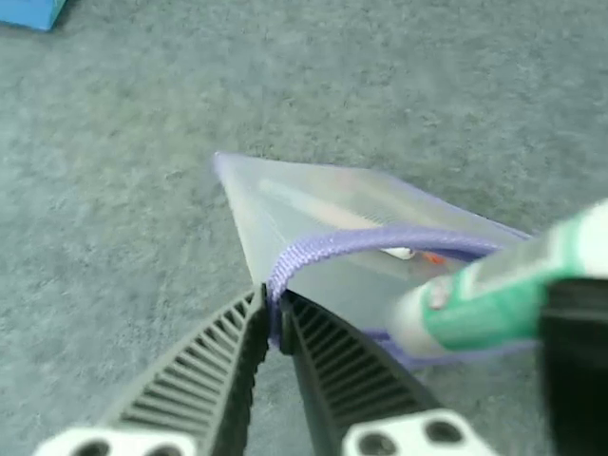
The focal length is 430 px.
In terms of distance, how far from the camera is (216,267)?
0.990 feet

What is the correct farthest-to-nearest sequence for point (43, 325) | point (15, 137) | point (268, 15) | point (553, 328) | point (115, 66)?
point (268, 15)
point (115, 66)
point (15, 137)
point (43, 325)
point (553, 328)

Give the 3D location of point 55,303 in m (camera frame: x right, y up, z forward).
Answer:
(-0.163, -0.050, 0.285)

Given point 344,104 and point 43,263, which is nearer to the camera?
point 43,263

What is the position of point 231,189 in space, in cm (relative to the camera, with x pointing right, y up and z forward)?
(-5.3, 2.9, 31.9)

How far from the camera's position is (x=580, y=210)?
340 millimetres

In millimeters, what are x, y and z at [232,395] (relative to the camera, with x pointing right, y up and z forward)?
(-14, -34, 88)

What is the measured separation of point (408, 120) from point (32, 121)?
291 millimetres

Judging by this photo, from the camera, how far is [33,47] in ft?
1.125

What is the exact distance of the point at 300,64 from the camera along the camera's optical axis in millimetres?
361

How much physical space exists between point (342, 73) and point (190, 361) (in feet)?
1.038

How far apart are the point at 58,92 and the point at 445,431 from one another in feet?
1.190

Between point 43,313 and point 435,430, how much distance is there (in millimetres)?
284

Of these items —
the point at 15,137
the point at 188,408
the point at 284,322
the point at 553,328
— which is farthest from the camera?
the point at 15,137

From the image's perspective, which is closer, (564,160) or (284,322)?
(284,322)

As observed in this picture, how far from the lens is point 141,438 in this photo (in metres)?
0.073

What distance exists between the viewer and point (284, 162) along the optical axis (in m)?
0.330

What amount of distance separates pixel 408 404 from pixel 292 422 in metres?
0.213

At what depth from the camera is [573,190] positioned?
34.6 cm

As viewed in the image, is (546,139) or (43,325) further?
(546,139)

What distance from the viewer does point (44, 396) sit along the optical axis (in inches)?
10.54

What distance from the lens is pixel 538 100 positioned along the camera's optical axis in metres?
0.370

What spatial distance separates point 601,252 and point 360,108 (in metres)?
0.307
